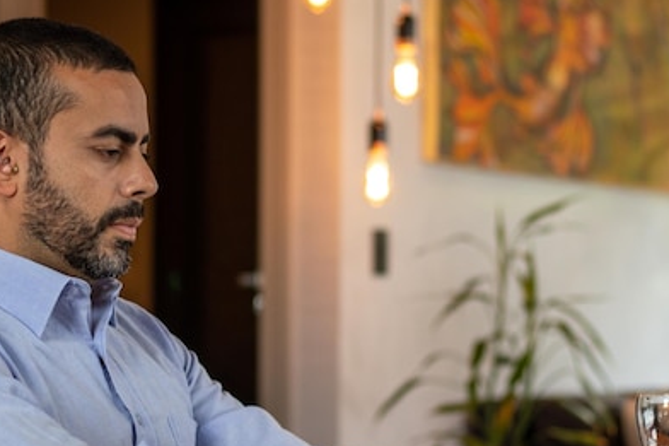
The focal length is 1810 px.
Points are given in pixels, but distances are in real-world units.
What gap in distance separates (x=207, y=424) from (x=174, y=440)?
0.45 feet

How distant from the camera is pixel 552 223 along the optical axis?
658cm

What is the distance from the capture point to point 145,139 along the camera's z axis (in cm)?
201

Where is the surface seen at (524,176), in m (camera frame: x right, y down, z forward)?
(0.67, -0.16, 6.42)

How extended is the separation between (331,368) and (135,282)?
8.98 ft

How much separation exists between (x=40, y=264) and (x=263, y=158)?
3.53 metres

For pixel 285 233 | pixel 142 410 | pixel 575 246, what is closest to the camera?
pixel 142 410

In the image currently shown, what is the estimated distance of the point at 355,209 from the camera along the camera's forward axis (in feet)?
18.0

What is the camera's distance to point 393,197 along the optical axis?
18.7 ft

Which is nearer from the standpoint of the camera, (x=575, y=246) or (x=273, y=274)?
(x=273, y=274)

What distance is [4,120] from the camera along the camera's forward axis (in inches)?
78.0

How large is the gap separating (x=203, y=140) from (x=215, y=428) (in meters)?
5.79

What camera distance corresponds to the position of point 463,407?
19.0 ft

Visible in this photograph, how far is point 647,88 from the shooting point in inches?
290

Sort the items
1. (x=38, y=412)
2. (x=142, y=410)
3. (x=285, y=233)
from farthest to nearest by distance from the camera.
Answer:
(x=285, y=233) > (x=142, y=410) > (x=38, y=412)

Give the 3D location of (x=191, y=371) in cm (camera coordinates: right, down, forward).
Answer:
(-18, 18, 224)

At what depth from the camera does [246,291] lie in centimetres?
782

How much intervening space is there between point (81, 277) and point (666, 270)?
5767 millimetres

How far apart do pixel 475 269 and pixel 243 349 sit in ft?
5.97

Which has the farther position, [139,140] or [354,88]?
[354,88]

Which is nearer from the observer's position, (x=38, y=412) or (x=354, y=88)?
(x=38, y=412)

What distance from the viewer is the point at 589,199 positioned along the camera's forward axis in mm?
6853

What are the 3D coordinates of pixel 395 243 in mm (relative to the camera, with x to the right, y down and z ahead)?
(190, 64, 5703)
